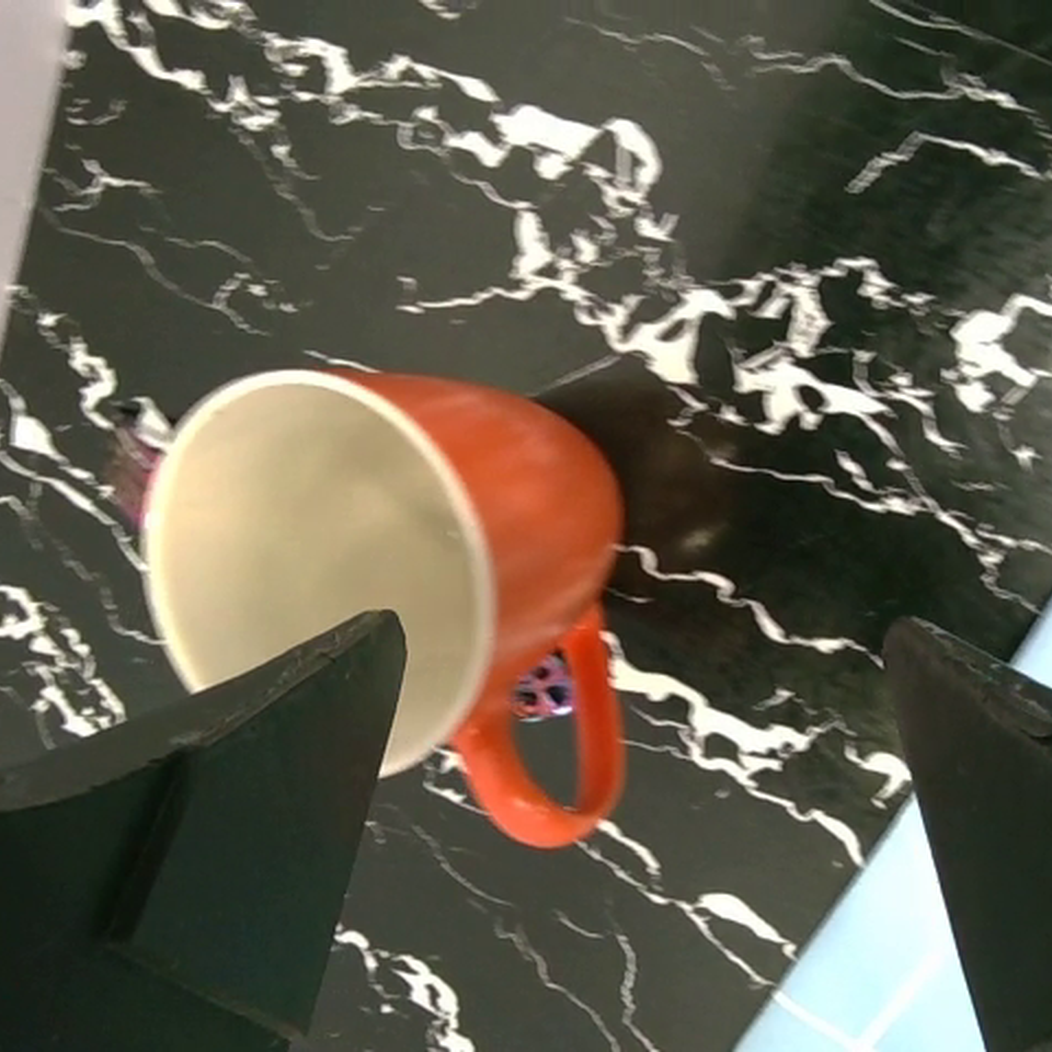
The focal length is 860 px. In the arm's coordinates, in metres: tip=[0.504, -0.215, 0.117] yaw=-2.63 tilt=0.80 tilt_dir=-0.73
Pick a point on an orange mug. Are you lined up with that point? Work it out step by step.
Orange mug: at (316, 498)
Spot straight below the gripper: (757, 563)
Gap right in the picture ≈ -0.097 m
Gap up in the picture ≈ 0.020 m
Picture right, in the arm's axes = (cos(yaw), sin(yaw)) = (cos(-2.63), sin(-2.63)) = (-0.872, -0.490)
Picture up, in the arm's axes = (-sin(yaw), cos(yaw)) = (0.490, -0.872)
Move = gap right × picture right + gap up × picture up = -0.097 × (-0.872, -0.490) + 0.020 × (0.490, -0.872) = (0.094, 0.030) m
New position = tip + move = (0.504, -0.215) + (0.094, 0.030) = (0.598, -0.185) m
Length of the move = √(0.094² + 0.030²) = 0.099 m
Lined up (within 0.02 m)? 0.099 ≥ 0.02, so no
